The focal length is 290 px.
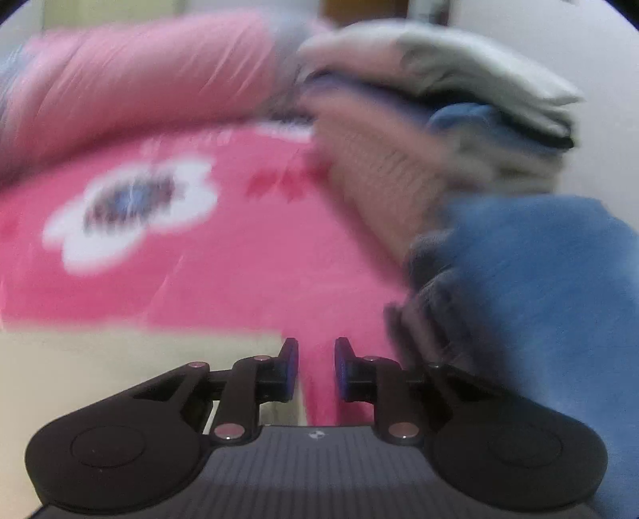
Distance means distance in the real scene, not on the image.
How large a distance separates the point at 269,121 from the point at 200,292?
51.2 cm

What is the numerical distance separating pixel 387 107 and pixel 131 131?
0.527 metres

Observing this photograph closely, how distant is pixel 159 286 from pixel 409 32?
26.8cm

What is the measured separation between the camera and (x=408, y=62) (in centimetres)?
14.7

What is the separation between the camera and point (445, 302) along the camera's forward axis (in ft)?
0.455

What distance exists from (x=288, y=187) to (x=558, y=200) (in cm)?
31.7

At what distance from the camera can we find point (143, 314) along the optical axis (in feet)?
0.656

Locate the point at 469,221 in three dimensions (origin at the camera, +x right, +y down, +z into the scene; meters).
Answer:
(0.055, -0.019, 0.097)

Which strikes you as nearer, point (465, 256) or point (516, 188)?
point (465, 256)

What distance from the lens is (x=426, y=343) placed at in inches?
6.73

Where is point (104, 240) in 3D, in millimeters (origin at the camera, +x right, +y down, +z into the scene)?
(-229, -38, 263)

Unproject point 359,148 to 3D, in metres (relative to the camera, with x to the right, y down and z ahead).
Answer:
(0.044, -0.130, 0.286)

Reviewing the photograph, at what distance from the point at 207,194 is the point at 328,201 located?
5.94 inches

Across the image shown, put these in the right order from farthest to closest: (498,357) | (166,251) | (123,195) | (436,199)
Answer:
(123,195) → (166,251) → (436,199) → (498,357)

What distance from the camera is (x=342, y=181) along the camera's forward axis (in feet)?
1.238

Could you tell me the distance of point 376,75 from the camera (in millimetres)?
188

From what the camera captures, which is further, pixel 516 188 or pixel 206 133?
pixel 206 133

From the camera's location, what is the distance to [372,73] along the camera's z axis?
0.627ft

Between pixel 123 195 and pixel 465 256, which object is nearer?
pixel 465 256

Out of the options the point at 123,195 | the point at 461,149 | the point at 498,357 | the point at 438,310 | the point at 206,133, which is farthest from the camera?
the point at 206,133

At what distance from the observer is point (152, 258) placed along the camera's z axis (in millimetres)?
249

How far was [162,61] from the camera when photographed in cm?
37.9

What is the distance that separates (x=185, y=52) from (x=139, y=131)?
18.5 cm
